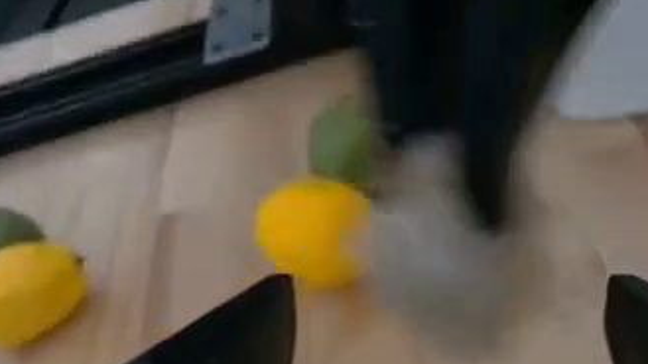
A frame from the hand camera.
To bring the tool in line with the yellow fruit @ x=18, y=292, nudge it left.
As far as I can tell, the yellow fruit @ x=18, y=292 is 12.5 inches from the camera.
